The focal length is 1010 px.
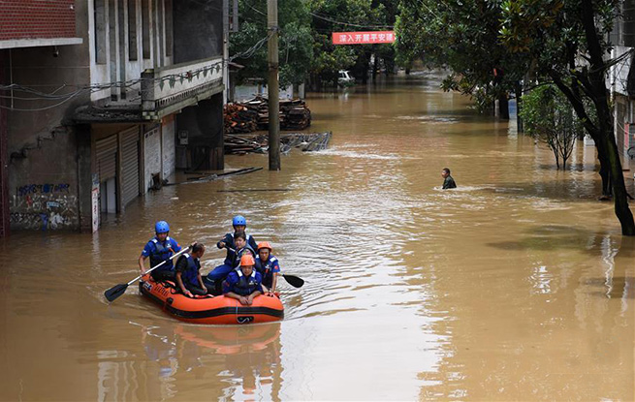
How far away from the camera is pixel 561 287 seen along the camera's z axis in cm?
1777

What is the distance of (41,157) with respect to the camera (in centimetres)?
2227

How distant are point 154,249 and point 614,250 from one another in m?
9.66

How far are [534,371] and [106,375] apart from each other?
556cm

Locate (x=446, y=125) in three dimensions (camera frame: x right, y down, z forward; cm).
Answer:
(662, -389, 5209)

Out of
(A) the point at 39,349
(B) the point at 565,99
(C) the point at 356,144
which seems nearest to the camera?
(A) the point at 39,349

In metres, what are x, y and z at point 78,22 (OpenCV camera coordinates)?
(-5.16, -3.84, 21.83)

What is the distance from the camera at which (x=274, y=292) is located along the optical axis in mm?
16453

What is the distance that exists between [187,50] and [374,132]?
52.5 feet

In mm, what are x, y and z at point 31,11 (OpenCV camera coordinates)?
(-5558, -3692, 19703)

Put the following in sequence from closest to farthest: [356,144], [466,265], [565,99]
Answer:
[466,265], [565,99], [356,144]

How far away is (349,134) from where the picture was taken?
47.9 metres

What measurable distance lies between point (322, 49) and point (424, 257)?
52023 millimetres

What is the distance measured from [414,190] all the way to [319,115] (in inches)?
1194

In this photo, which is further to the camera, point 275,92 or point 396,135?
point 396,135

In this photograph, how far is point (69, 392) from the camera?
12492 millimetres

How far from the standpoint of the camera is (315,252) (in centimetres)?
2119

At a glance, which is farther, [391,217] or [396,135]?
[396,135]

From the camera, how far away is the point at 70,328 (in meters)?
15.5

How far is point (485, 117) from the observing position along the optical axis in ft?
186

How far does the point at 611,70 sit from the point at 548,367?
76.6 feet

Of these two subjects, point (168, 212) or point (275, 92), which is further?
point (275, 92)

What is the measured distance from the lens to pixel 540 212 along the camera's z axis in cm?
2561
